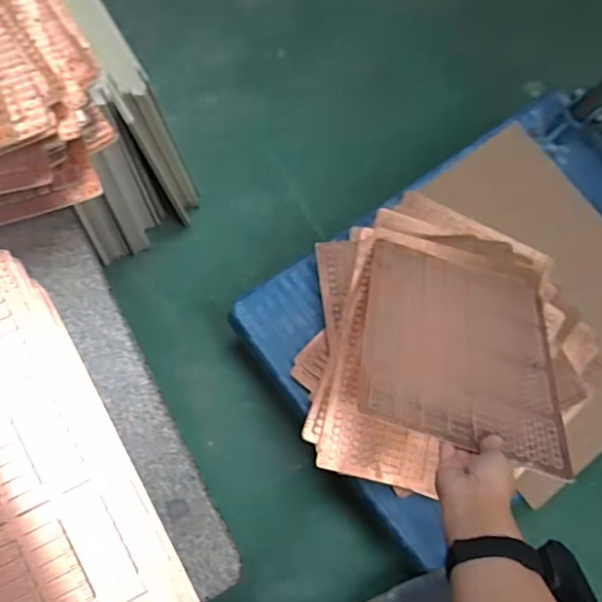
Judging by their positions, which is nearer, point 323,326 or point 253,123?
point 323,326

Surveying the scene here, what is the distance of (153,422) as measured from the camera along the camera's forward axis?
388 millimetres

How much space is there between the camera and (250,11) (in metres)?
1.156

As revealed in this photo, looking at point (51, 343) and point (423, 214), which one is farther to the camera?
point (423, 214)

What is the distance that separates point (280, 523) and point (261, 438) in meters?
0.145

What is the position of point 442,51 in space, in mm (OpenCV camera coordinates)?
(252, -457, 1267)

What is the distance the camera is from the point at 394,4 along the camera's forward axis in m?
1.204

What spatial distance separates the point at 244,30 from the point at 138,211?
428mm

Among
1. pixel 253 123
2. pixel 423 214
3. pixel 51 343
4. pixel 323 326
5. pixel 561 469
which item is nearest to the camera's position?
pixel 51 343

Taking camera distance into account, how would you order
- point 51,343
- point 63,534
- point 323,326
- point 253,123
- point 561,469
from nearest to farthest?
point 63,534 → point 51,343 → point 561,469 → point 323,326 → point 253,123

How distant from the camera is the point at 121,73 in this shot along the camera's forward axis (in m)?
0.719

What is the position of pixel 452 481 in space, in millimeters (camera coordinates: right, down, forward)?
(143, 175, 549)

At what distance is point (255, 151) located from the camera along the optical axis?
3.723 feet

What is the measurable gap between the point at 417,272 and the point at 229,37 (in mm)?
623

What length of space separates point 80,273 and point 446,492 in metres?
0.392

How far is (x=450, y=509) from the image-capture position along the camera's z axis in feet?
1.743

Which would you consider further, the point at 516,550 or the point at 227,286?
the point at 227,286

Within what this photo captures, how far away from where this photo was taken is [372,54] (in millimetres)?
1199

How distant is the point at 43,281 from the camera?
40.6 cm

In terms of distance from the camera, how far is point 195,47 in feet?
3.709

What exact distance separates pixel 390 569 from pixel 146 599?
0.669 metres

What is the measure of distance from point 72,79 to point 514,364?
0.581m

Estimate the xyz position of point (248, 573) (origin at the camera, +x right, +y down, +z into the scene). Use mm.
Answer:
(-80, 432, 831)
